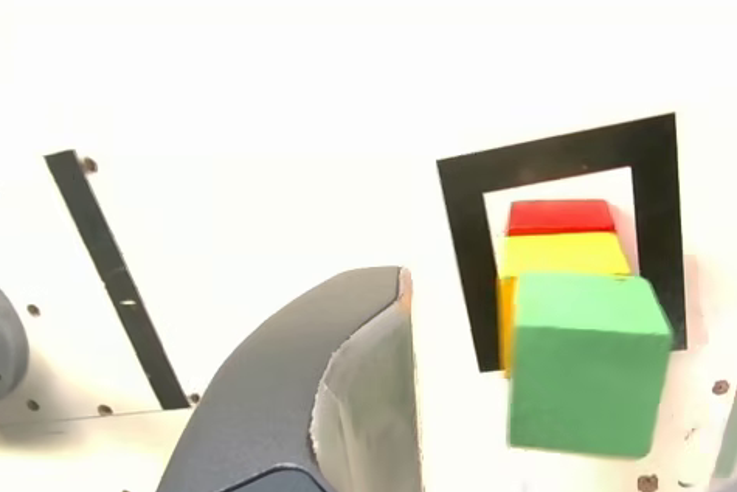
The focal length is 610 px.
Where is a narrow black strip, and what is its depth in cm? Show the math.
Location: (112, 278)
Edge pixels: (60, 153), (180, 409)
Apparent size = √((180 − 60)² + (409 − 153)²) = 283 px
Physical size ≈ 14.9 cm
Depth = focal length × physical size / apparent size = 610 × 14.9 / 283 = 32.1 cm
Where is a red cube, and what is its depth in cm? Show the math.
Location: (560, 216)
Edge pixels: (509, 218), (613, 216)
Apparent size = √((613 − 509)² + (218 − 216)²) = 104 px
Physical size ≈ 4.0 cm
Depth = focal length × physical size / apparent size = 610 × 4.0 / 104 = 23.5 cm
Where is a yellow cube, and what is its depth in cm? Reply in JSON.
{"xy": [557, 255], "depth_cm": 20.5}
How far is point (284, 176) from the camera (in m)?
0.277
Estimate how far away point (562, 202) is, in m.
0.254
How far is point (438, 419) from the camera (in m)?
0.320
